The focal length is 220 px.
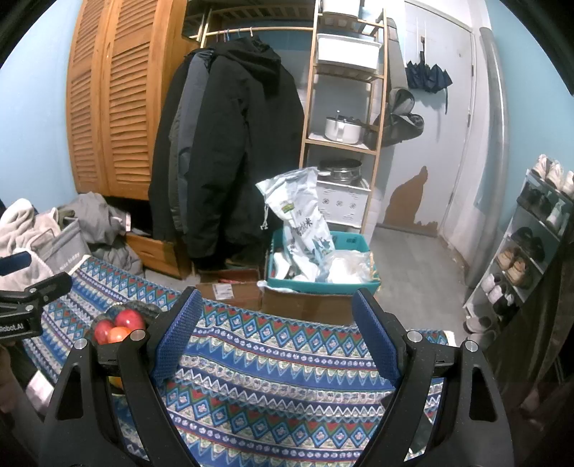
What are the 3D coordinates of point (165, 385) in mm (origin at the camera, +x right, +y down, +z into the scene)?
(-215, 292, 307)

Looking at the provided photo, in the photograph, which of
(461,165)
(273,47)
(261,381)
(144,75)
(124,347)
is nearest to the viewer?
(124,347)

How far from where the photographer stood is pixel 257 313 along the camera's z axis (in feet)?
1.556

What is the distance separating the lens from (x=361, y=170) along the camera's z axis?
0.957 metres

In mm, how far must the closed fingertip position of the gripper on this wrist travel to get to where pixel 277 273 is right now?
573

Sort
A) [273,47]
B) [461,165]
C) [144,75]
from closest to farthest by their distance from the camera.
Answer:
[144,75] → [273,47] → [461,165]

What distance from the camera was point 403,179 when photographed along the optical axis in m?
1.474

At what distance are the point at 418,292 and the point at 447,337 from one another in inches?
31.79

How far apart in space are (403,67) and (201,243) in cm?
105.0

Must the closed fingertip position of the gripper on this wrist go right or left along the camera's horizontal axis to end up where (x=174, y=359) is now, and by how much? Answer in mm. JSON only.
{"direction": "left", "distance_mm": 43}

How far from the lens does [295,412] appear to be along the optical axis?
30.3 cm

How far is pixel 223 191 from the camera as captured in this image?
0.652 meters

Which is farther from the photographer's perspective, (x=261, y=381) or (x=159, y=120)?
(x=159, y=120)

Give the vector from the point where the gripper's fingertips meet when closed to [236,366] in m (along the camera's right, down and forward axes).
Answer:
(-0.080, 0.222, 0.239)

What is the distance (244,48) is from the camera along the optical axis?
21.11 inches

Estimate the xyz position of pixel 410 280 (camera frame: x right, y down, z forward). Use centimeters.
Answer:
(81.7, 29.5, 116.8)

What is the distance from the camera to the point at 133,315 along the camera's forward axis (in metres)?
0.379

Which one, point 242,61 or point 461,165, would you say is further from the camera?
point 461,165

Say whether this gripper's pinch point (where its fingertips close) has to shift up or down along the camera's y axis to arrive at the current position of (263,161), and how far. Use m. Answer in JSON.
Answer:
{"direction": "up", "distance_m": 0.256}

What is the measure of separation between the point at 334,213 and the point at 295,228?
10.46 inches

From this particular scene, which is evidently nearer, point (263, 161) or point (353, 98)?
point (263, 161)

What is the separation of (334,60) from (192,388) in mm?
972

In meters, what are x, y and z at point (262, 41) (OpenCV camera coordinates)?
(-0.060, -0.758, 0.637)

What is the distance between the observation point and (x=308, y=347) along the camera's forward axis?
0.420m

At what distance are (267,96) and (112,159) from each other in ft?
2.385

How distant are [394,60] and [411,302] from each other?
1.185m

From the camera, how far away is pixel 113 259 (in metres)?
0.835
